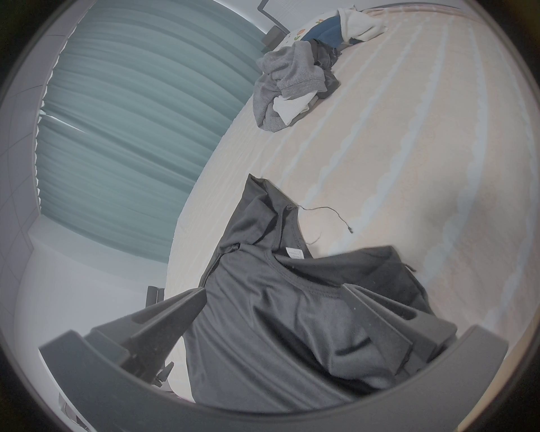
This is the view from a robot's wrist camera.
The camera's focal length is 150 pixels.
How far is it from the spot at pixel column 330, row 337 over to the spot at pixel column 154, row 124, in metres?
Somewhere around 1.761 metres.
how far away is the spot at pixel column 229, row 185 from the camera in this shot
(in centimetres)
I'd estimate 44.5 centimetres.
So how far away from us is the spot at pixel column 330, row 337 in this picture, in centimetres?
The spot at pixel column 330, row 337 sits about 10.6 centimetres away.
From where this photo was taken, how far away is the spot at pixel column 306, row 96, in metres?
Roughly 0.226 metres from the viewpoint.
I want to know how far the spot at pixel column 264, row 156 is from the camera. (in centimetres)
The depth is 33.3 centimetres.
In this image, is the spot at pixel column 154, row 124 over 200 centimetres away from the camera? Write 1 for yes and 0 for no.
0
